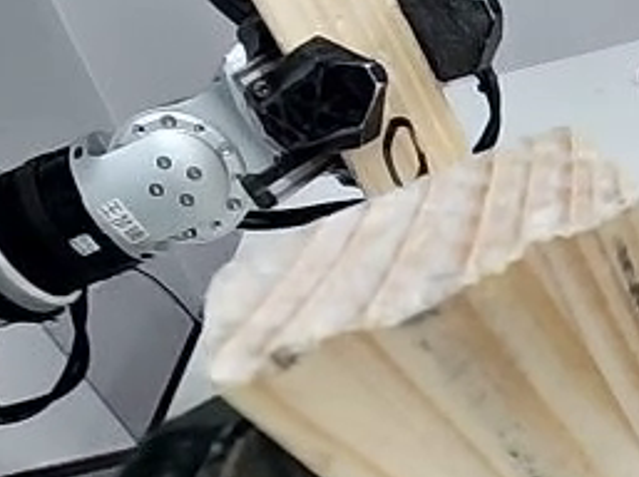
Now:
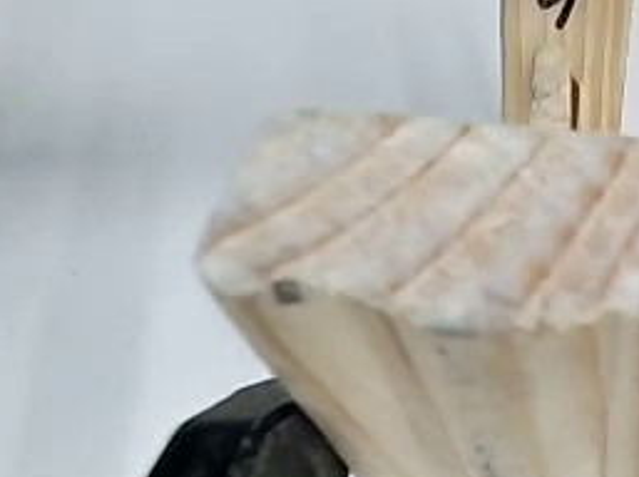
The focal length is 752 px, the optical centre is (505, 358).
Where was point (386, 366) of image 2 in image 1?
moved
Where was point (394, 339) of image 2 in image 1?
moved
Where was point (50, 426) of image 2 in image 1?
out of view
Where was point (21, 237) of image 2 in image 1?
hidden
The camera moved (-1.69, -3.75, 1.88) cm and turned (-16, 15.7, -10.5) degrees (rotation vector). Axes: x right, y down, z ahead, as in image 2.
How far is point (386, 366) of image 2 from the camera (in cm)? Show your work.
Match in image 1: it moved, so can't triangulate
Depth by eye: about 7.0 cm
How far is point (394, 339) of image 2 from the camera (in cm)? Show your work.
Match in image 1: it moved, so can't triangulate
Depth by eye: about 6.6 cm
